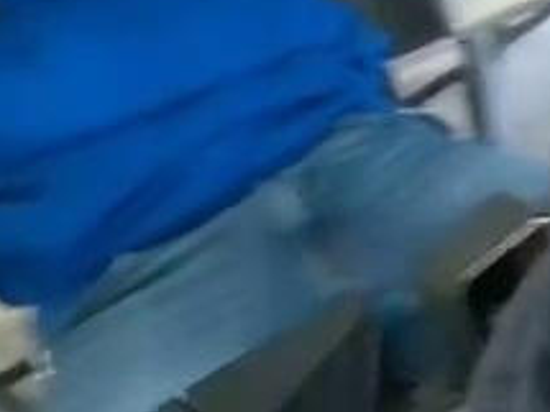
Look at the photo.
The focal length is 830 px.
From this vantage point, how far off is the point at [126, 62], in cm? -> Close to 68.1cm.
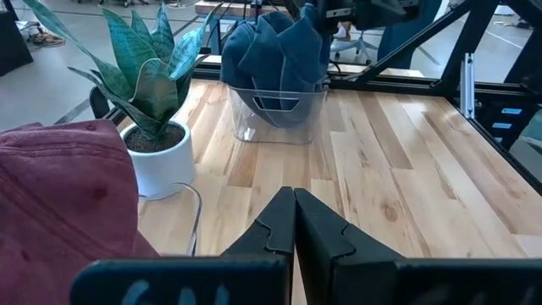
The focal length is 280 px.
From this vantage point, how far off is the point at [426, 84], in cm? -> Close to 72.6cm.
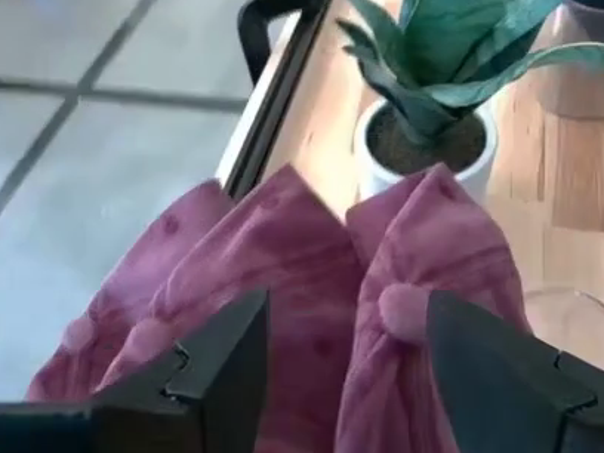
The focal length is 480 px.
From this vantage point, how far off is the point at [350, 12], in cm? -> Close to 54.7cm.
